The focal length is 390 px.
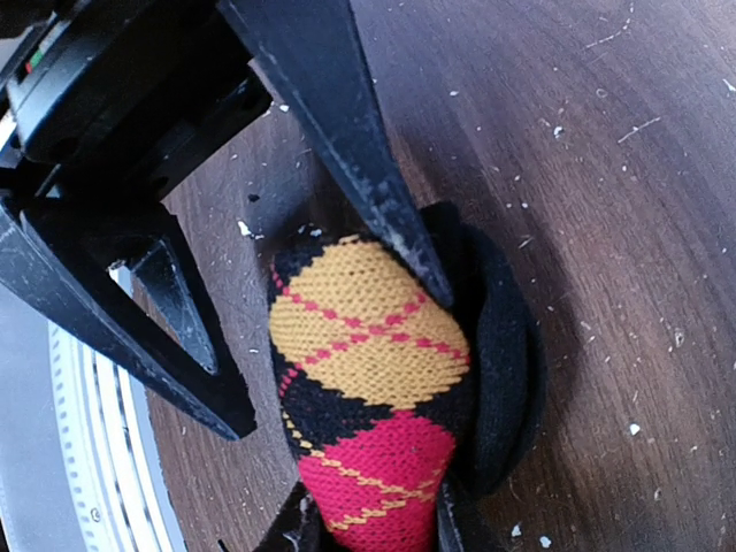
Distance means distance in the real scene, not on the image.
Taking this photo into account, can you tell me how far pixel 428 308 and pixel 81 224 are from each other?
0.083 m

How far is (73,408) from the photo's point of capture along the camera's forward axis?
0.682 feet

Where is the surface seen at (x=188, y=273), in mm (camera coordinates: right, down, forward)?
(-55, 0, 107)

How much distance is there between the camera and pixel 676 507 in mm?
74

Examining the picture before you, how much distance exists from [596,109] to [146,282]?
15.2 centimetres

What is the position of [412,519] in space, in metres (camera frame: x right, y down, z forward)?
(0.007, 0.047, 0.064)

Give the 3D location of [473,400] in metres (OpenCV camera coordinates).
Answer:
(0.021, 0.027, 0.077)

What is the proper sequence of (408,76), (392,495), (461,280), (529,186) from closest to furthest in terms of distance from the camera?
(392,495) < (461,280) < (529,186) < (408,76)

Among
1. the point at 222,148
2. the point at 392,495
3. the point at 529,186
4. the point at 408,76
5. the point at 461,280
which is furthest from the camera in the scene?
the point at 222,148

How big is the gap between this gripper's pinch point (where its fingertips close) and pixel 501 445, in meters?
0.033

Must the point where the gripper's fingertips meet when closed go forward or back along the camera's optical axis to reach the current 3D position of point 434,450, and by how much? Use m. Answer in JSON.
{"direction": "back", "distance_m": 0.023}

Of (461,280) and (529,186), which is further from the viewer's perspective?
(529,186)

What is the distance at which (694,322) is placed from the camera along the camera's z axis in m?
0.083

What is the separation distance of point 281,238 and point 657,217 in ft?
0.430

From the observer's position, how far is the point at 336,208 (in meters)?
0.140

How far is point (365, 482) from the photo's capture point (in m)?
0.064

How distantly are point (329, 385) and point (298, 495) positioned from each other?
3.1 cm

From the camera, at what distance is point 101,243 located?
83mm

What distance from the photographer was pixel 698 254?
8.5 centimetres

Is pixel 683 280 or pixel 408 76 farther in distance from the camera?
pixel 408 76

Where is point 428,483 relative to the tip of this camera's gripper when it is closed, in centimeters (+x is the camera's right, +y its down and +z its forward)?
(0.9, -1.4, -2.5)

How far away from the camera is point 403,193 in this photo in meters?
0.067

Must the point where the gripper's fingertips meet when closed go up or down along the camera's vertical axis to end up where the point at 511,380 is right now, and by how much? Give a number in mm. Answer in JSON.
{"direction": "up", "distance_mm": 31}

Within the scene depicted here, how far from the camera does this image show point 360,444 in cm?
6.6

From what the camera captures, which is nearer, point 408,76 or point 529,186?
point 529,186

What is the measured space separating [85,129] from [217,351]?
6.5 cm

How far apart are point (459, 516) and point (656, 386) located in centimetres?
6.6
